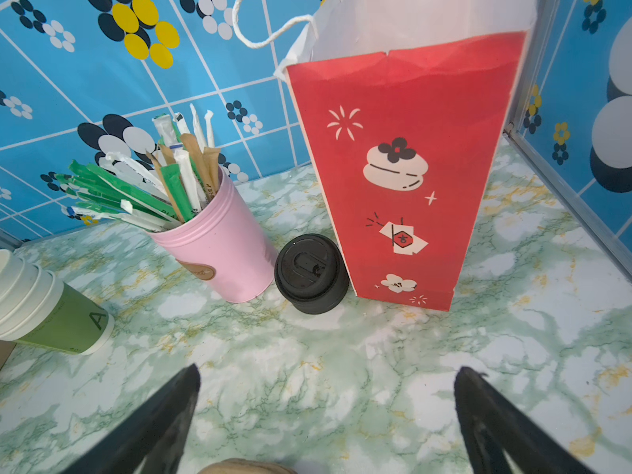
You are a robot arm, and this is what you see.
> What is the forward (approach-axis) distance from the jaw tips to the black lid, in millimeters? Number only.
207
> Alignment to the bag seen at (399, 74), two components please: lateral and vertical. In millimeters, please. Number only. Use signs: + is right and up.
+38, +94
> left or right to line up w/ the black lid?
left
> gripper pushed 100 mm where it points... still short of the bag? Return a boolean.
false
